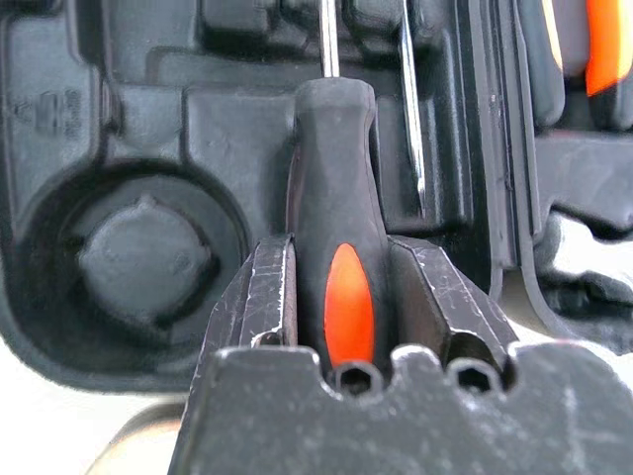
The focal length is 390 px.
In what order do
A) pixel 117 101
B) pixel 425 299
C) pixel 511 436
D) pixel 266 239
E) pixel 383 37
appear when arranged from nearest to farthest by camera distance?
pixel 511 436, pixel 425 299, pixel 266 239, pixel 117 101, pixel 383 37

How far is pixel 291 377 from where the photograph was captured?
0.153 ft

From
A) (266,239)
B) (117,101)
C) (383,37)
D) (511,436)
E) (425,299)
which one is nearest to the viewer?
(511,436)

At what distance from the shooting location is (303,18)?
0.399 ft

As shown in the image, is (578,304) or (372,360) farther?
(578,304)

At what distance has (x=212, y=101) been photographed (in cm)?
10.8

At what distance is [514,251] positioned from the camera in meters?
0.124

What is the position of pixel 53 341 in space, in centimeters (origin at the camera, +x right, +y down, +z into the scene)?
(-6.5, 2.7, 9.7)

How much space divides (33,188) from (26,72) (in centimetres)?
3.0

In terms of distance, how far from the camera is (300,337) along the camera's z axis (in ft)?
0.258

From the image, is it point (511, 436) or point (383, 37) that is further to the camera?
point (383, 37)

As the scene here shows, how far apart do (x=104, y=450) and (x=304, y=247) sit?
0.292 feet

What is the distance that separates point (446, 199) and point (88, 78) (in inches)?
4.37

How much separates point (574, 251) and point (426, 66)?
3.21 inches

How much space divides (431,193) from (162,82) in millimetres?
93

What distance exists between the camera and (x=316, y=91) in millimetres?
90

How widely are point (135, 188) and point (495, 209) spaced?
107 mm

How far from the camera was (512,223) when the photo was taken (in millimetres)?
125

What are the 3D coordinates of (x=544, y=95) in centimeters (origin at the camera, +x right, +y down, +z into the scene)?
(8.0, -4.8, 13.3)

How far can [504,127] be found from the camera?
12.7 cm

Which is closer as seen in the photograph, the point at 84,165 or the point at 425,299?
the point at 425,299

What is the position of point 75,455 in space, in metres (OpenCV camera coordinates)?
(-0.069, 0.064, 0.111)

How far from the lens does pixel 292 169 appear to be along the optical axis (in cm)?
10.8
